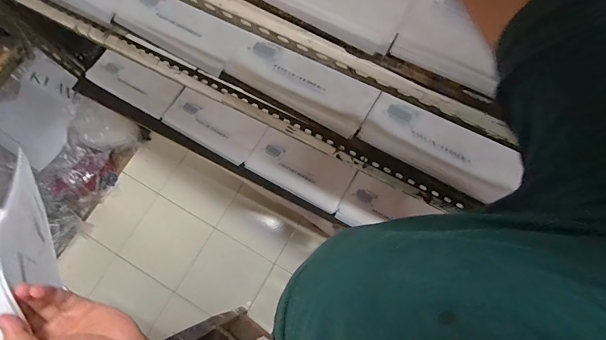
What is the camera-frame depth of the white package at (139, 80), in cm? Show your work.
Edge pixels: (96, 62), (171, 103)
True size across the line of sight ≈ 28.3 cm
Size in the image = √((171 − 96)² + (103 − 62)²) = 85 px
Focal length ≈ 350 px
Depth = focal length × true size ÷ size in the image = 350 × 28.3 ÷ 85 = 116.5 cm
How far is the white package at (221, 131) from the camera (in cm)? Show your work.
Edge pixels: (174, 101), (254, 147)
True size across the line of sight ≈ 28.7 cm
Size in the image = √((254 − 174)² + (147 − 101)²) = 92 px
Depth = focal length × true size ÷ size in the image = 350 × 28.7 ÷ 92 = 109.2 cm
